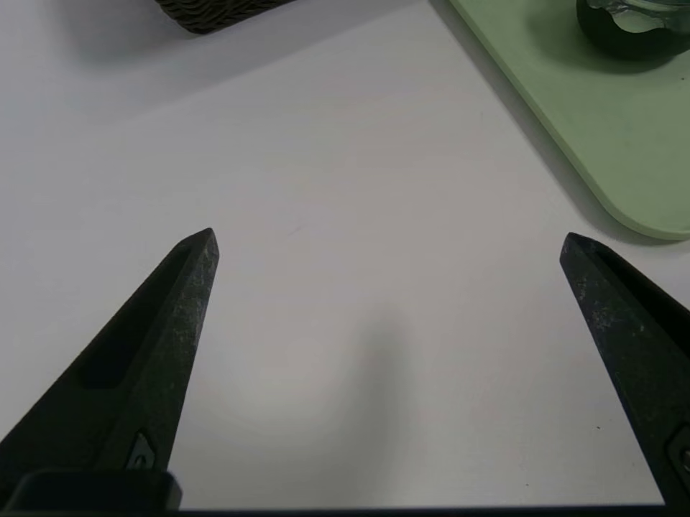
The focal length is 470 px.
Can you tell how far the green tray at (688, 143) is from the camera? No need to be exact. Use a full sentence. The green tray at (688, 143) is at a depth of 235 mm.
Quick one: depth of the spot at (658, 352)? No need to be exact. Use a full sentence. The spot at (658, 352) lies at roughly 83 mm from the camera.
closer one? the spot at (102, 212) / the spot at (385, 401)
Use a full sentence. Depth-wise, of the spot at (102, 212) and the spot at (385, 401), the nearer is the spot at (385, 401).
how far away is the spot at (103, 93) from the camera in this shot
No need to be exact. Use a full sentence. The distance between the camera and the spot at (103, 93) comes out to 323 mm.
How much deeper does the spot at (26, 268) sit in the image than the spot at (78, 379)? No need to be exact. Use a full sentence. The depth offset of the spot at (26, 268) relative to the spot at (78, 379) is 196 mm.
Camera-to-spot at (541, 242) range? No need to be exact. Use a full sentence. In this image, the depth of the spot at (541, 242) is roughly 229 mm.
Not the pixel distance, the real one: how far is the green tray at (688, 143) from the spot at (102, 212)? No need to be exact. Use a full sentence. The spot at (102, 212) lies at a distance from the green tray at (688, 143) of about 329 mm.
